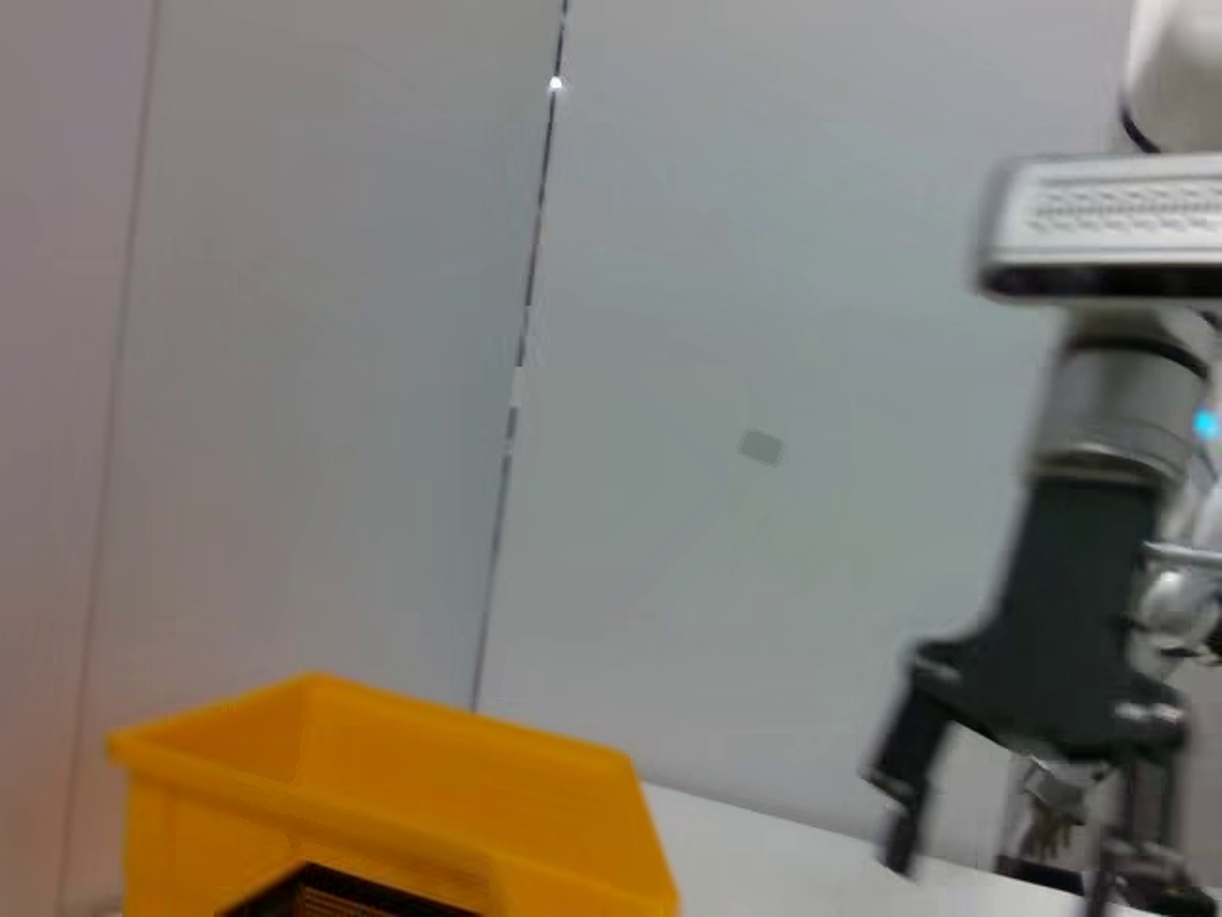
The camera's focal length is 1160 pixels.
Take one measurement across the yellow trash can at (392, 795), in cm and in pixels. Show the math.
Real span ≈ 21.9 cm
Endpoints: (130, 795), (640, 795)
Span in pixels = 640 − 130 = 510 px
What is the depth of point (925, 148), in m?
0.80
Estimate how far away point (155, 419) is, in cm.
56.0
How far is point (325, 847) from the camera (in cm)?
44.9
